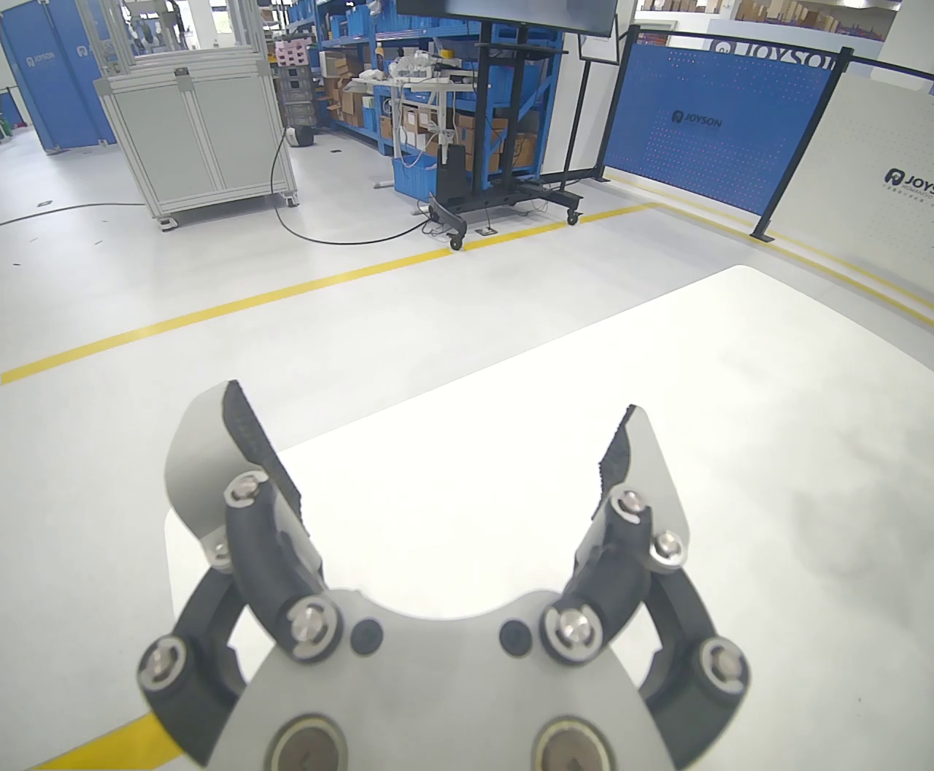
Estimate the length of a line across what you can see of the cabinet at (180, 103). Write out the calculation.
Actual size ≈ 96.7 cm
Edge pixels: (107, 119), (272, 84)
Size in the image = sqrt((272 - 107)^2 + (119 - 84)^2) = 169 px
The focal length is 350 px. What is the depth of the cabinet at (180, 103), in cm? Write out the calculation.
Distance = focal length * actual size / size in the image = 350 * 96.7 / 169 = 200.3 cm
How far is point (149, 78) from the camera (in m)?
1.730
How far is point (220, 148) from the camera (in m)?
2.125
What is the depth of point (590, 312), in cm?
164.5
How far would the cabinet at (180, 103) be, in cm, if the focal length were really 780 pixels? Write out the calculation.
Distance = focal length * actual size / size in the image = 780 * 96.7 / 169 = 446.3 cm
